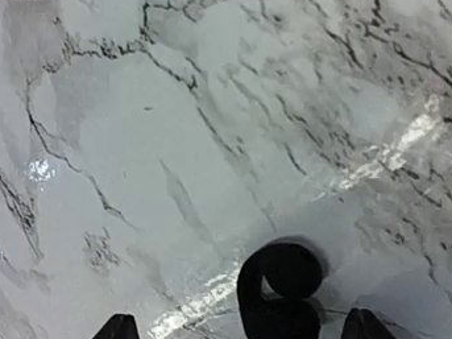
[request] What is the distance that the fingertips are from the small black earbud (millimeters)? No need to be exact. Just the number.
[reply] 10
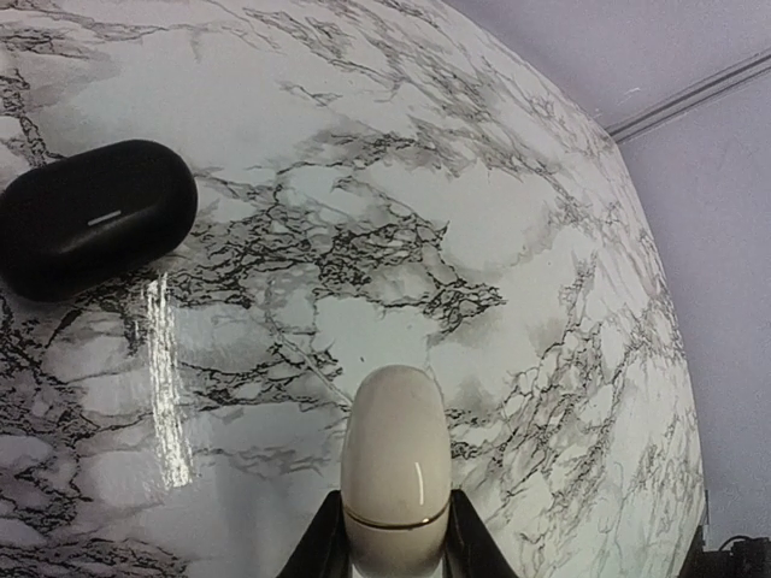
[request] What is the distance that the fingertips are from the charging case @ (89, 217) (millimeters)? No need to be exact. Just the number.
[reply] 110
